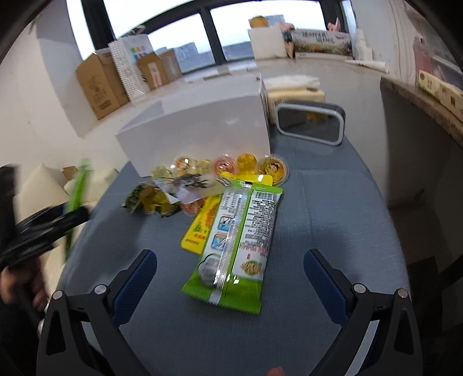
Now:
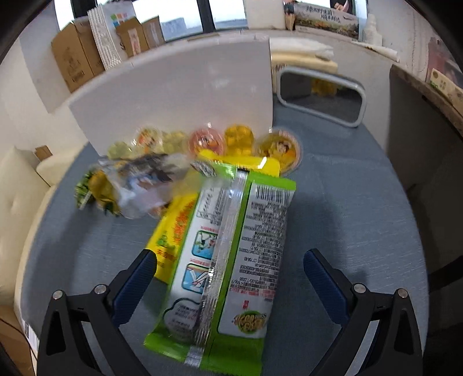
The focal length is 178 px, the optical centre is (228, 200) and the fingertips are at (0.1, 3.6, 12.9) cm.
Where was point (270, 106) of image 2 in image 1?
[268, 139]
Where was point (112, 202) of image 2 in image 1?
[160, 206]
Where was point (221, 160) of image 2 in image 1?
[235, 177]
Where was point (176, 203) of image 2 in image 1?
[207, 204]
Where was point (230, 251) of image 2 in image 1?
[239, 226]
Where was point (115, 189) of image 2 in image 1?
[165, 196]
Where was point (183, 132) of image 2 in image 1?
[208, 160]
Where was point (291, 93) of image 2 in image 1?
[287, 123]
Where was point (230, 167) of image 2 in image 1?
[241, 181]
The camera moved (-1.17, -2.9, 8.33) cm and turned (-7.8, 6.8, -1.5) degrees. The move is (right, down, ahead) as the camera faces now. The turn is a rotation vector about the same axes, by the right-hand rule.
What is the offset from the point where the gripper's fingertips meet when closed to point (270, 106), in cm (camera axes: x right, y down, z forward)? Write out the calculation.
Same point in image 1: (268, 139)
Lens distortion: too large to triangulate
Estimated depth ~ 16.4 cm
Right of the camera ~ 4.5 cm
Down from the camera ~ -9.8 cm
From the fingertips = (right, down, depth) - fingertips = (4.5, -9.8, 16.4) - (0.1, 3.6, 12.9) = (4.4, -13.4, 3.5) cm
Would the fingertips close on that exact spot? no
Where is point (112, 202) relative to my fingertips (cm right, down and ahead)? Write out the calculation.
Same point in image 1: (160, 206)
Lens distortion: too large to triangulate
Estimated depth ~ 14.9 cm
Right of the camera ~ -11.4 cm
Down from the camera ~ 0.3 cm
From the fingertips = (right, down, depth) - fingertips = (-11.4, 0.3, 14.9) - (0.1, 3.6, 12.9) = (-11.5, -3.3, 2.0) cm
Would the fingertips close on that exact spot? no
